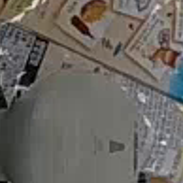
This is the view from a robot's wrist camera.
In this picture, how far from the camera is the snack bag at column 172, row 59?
0.290 meters
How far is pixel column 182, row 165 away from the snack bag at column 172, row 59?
0.075 meters
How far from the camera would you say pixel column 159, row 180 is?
0.270 meters
